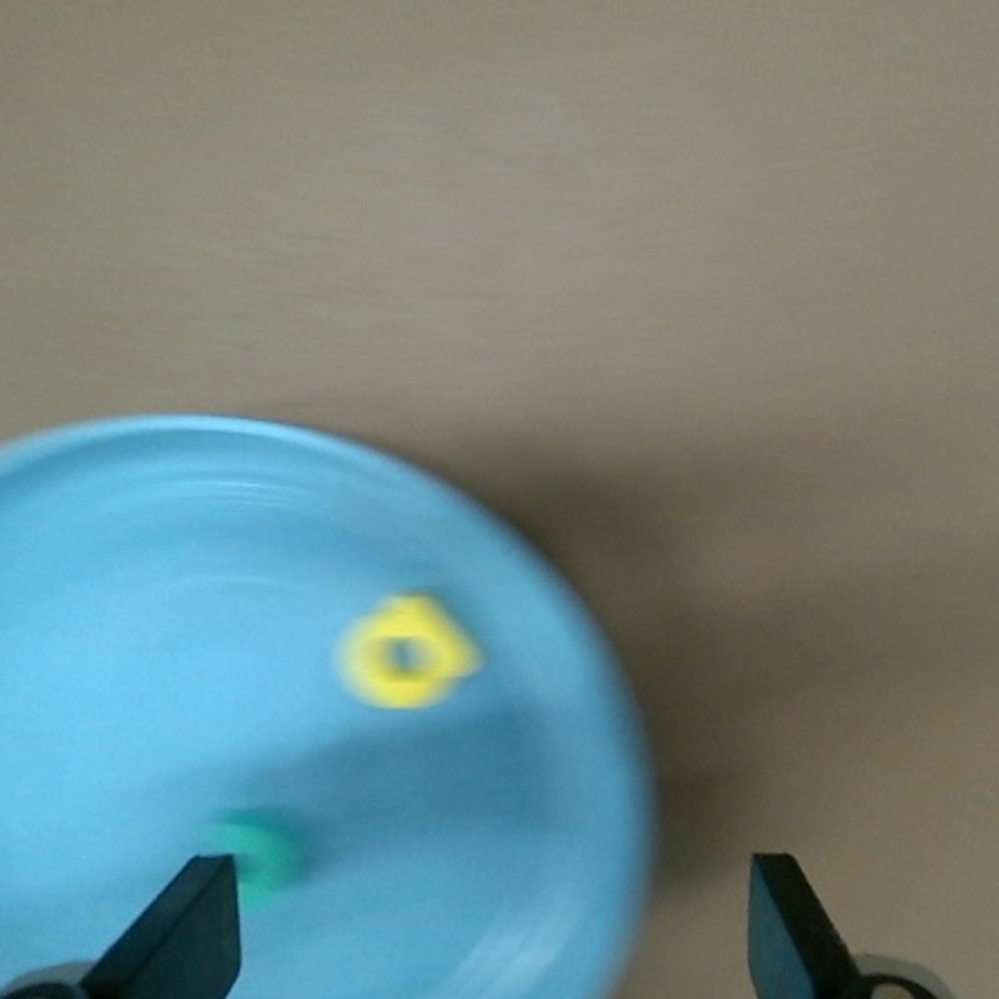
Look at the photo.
finger alignment to the blue plate at 54,670 (centimetres; count right and up as positive):
[-11.0, 2.8]
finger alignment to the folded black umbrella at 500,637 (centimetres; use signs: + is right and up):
folded black umbrella not visible
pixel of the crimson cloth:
not found
